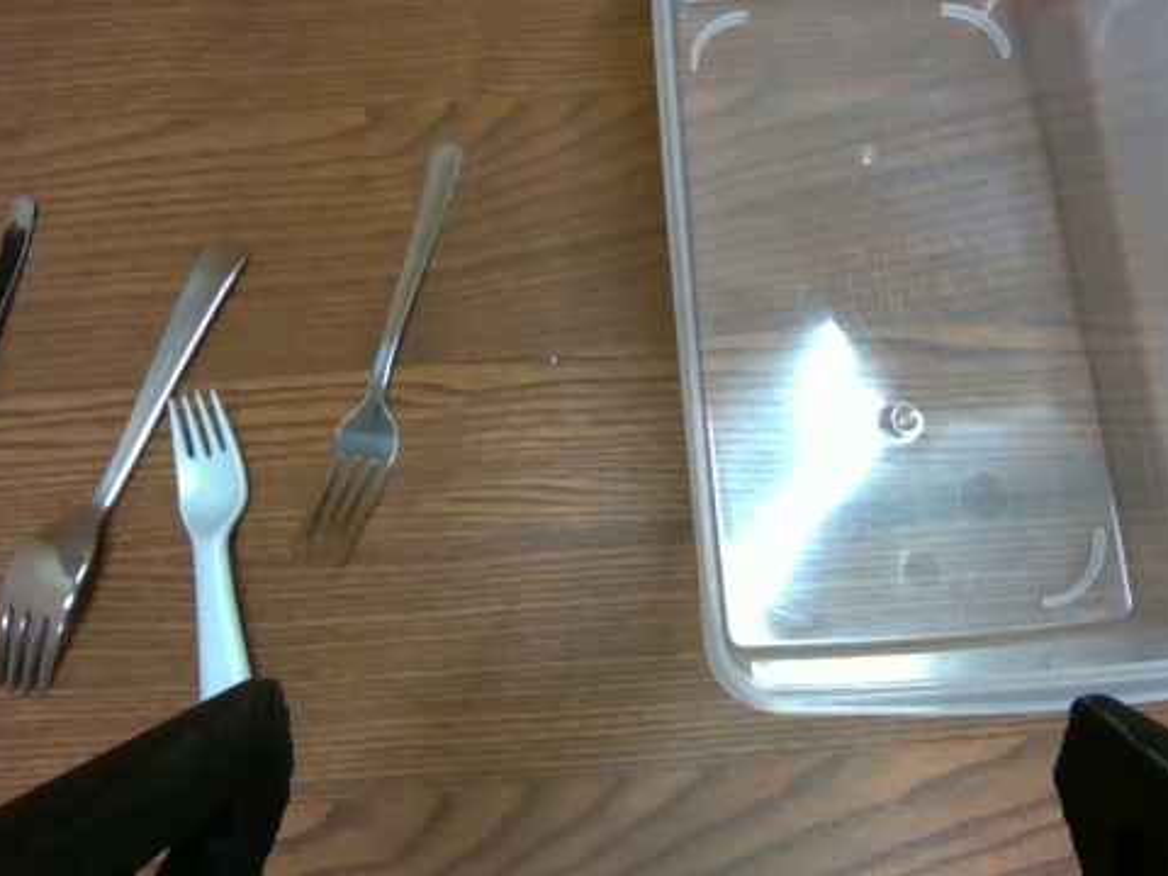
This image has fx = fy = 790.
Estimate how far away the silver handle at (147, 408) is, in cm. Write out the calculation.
Physical size ≈ 11.5 cm
Edges: (98, 508), (229, 244)
Size in the image = √((229 − 98)² + (508 − 244)²) = 295 px
Depth = focal length × physical size ÷ size in the image = 790 × 11.5 ÷ 295 = 30.8 cm
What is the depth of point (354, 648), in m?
0.290
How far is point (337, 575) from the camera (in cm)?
29.5
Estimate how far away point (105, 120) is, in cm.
33.8
